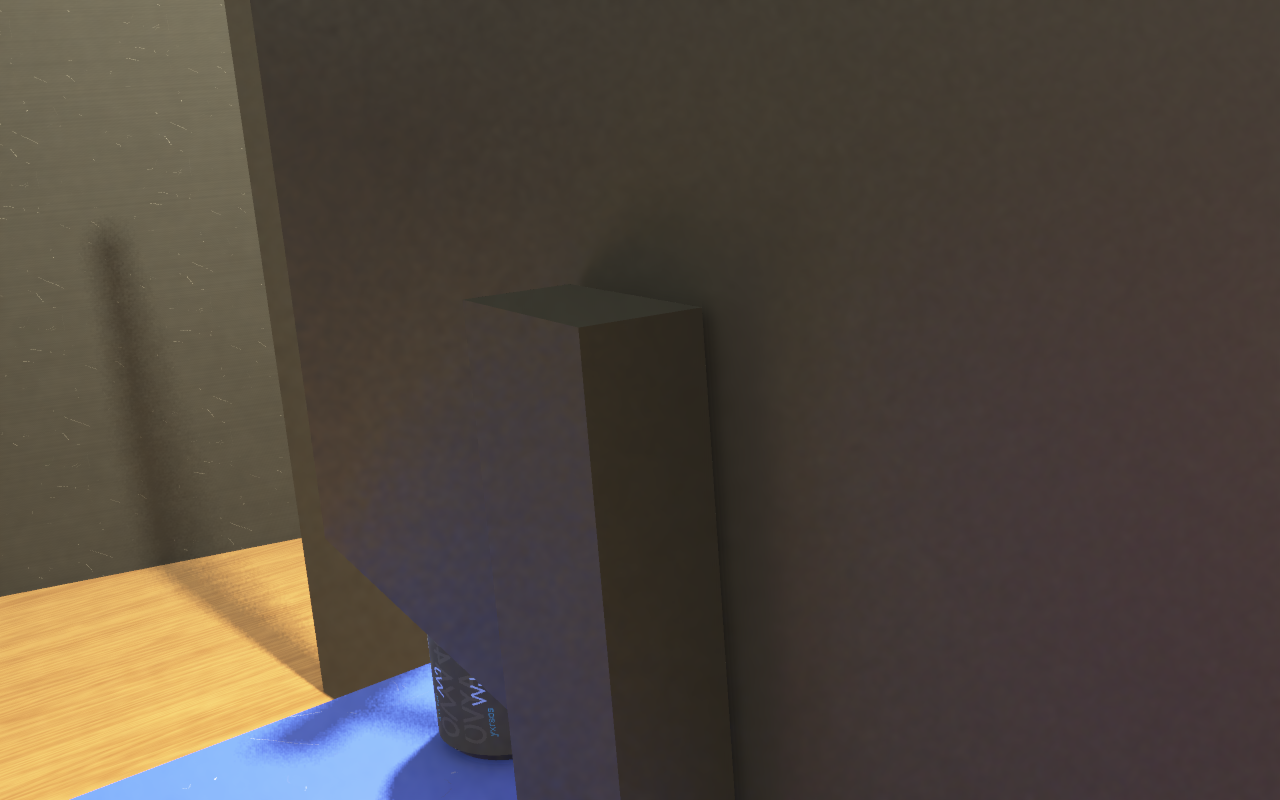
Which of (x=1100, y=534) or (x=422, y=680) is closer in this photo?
(x=1100, y=534)

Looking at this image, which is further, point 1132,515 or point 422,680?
point 422,680

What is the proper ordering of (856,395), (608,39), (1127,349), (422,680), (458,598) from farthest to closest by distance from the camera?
1. (422,680)
2. (458,598)
3. (608,39)
4. (856,395)
5. (1127,349)

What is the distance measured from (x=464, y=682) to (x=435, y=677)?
25mm

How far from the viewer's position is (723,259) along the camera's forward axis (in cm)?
22.1

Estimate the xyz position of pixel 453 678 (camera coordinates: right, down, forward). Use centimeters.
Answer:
(-9.4, 14.0, 63.3)

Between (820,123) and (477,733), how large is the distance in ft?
1.650

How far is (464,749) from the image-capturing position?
64.0 centimetres

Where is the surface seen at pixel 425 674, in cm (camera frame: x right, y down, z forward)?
(-12.8, 16.4, 75.0)

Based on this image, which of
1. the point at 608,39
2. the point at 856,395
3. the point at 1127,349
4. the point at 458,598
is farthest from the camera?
the point at 458,598

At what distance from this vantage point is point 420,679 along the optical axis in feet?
2.441

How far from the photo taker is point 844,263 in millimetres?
191

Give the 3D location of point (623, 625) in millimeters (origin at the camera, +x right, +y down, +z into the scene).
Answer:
(-3, 41, 230)

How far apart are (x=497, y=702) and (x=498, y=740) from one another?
0.068ft

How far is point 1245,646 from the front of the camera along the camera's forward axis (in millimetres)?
140

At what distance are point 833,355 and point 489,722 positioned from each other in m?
0.477

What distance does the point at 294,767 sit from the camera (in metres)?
0.651

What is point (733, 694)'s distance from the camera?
0.245m

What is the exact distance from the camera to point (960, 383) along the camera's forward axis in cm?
17.3

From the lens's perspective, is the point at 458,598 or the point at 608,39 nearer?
the point at 608,39

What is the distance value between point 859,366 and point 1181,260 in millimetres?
61

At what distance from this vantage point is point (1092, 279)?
5.90 inches

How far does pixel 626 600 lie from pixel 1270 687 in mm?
116
